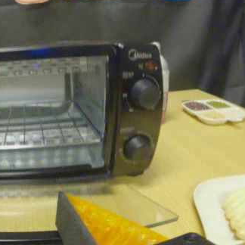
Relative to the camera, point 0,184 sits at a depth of 27.4 cm.
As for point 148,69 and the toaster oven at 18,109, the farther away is the toaster oven at 18,109.
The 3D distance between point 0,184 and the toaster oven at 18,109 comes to 23.5 cm.
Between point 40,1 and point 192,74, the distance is 60.3 cm.
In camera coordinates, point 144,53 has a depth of 27.5 cm.
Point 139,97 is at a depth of 27.7 cm.
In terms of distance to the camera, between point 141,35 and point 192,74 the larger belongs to point 192,74.
